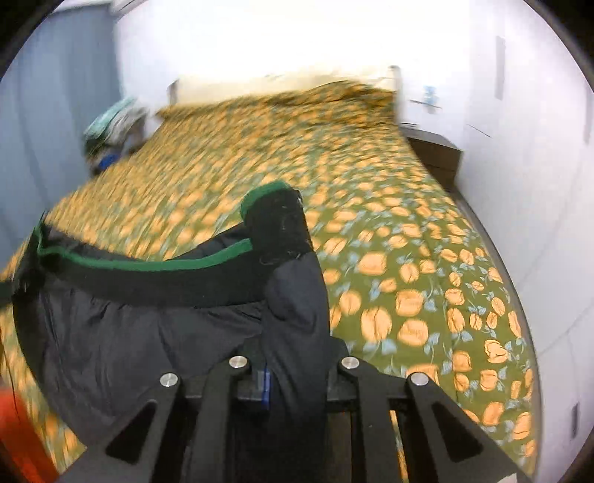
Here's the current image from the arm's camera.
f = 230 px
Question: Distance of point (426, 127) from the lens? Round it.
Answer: As far as I can tell, point (426, 127) is 131 cm from the camera.

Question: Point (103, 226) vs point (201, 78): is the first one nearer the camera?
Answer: yes

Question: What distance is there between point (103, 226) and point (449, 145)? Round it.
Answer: Measured in 3D, the distance from point (103, 226) to point (449, 145) is 185 cm.

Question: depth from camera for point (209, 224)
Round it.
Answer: The depth of point (209, 224) is 51 cm.

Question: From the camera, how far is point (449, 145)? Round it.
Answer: Point (449, 145) appears at a camera distance of 110 cm.

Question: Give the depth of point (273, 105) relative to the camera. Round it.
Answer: From where the picture was taken, point (273, 105) is about 116 cm away.

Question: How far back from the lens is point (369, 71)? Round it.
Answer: Along the camera's viewing axis, point (369, 71) is 102 cm out.

